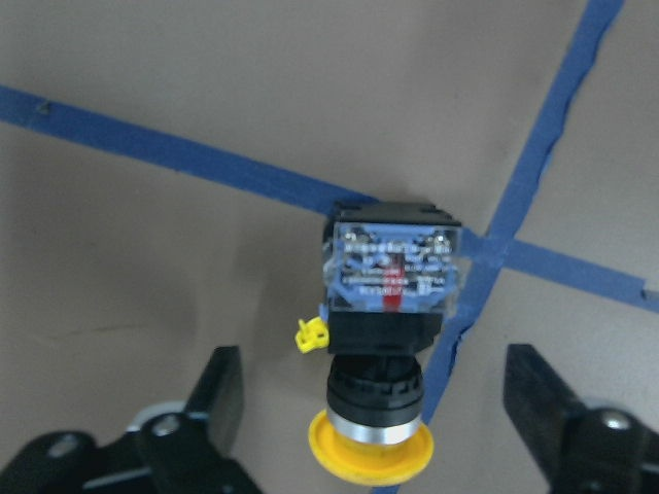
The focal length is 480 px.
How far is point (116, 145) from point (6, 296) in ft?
0.20

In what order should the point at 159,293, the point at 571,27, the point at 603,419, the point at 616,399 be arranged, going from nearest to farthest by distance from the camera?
1. the point at 603,419
2. the point at 571,27
3. the point at 159,293
4. the point at 616,399

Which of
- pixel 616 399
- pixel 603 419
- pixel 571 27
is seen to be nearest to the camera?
pixel 603 419

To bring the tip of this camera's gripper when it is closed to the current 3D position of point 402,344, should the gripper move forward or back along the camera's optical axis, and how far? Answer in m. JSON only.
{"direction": "back", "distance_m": 0.029}

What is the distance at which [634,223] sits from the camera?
15.4 centimetres

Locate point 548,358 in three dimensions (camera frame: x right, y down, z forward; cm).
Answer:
(7.4, 4.0, 16.8)

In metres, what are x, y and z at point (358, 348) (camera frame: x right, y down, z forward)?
(0.006, 0.028, 0.130)

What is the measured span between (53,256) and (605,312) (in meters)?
0.18

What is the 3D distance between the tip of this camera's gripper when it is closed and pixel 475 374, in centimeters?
3.9

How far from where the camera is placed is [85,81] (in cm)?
13.3

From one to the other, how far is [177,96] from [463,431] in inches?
5.87

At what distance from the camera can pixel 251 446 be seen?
17.5 centimetres

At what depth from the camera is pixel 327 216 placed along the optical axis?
149 mm

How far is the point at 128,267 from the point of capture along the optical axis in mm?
151

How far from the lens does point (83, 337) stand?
15.8cm

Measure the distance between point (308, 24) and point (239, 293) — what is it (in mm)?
83

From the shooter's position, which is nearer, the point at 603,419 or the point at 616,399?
the point at 603,419

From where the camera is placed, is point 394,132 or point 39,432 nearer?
point 394,132

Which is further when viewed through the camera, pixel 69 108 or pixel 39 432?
pixel 39 432

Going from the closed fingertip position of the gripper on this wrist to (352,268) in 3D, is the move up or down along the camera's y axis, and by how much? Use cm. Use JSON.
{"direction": "up", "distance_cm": 3.3}

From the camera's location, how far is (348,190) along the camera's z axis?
0.15m

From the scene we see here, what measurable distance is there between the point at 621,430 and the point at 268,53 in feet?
0.41

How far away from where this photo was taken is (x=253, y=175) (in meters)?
0.14

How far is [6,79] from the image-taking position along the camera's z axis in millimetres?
132

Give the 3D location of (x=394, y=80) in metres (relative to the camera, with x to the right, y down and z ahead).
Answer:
(0.016, -0.047, 0.137)

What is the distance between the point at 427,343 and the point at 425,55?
80 mm

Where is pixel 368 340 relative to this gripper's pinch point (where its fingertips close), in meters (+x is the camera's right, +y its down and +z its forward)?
(-0.003, -0.013, -0.030)
